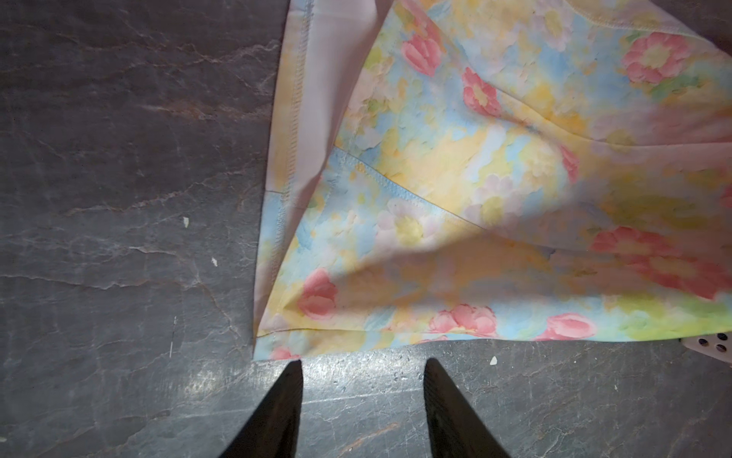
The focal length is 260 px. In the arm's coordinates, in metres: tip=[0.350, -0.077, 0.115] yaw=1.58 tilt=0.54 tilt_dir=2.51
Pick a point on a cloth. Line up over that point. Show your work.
Cloth: at (517, 205)
Spot straight below the gripper: (319, 297)
Error right in the picture ≈ 0.154 m
Error up in the picture ≈ 0.062 m
Picture right, in the arm's axes = (cos(yaw), sin(yaw)) = (cos(1.58), sin(1.58)) = (-0.009, 1.000)
Picture up, in the arm's axes = (-sin(yaw), cos(yaw)) = (-1.000, -0.009)
Move = error right * picture right + error up * picture up = 0.154 * (-0.009, 1.000) + 0.062 * (-1.000, -0.009) = (-0.063, 0.153) m
New position = tip + move = (0.350, -0.077) + (-0.063, 0.153) = (0.287, 0.076) m
Length of the move = sqrt((-0.063)^2 + 0.153^2) = 0.165 m
Lined up to begin with (within 0.02 m)? 0.165 >= 0.02, so no
